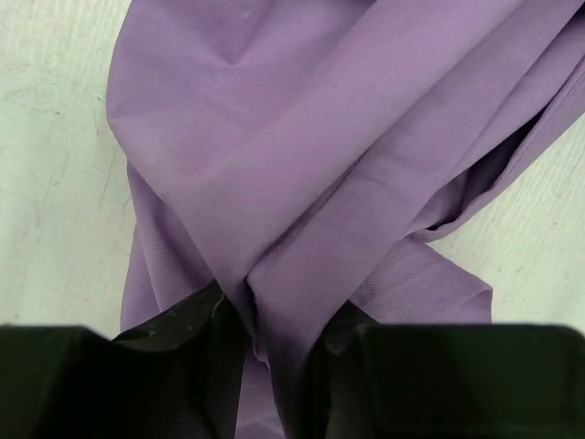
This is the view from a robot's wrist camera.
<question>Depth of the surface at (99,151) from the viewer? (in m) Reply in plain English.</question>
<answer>Somewhere near 0.163 m.</answer>
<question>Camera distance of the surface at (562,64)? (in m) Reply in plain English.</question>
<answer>About 0.156 m.</answer>
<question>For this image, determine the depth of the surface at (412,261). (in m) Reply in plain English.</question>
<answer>The surface at (412,261) sits about 0.163 m away.</answer>
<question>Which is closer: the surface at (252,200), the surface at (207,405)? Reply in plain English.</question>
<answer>The surface at (207,405) is closer.</answer>
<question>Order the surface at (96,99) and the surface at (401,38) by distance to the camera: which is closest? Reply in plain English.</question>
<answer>Looks like the surface at (401,38).</answer>
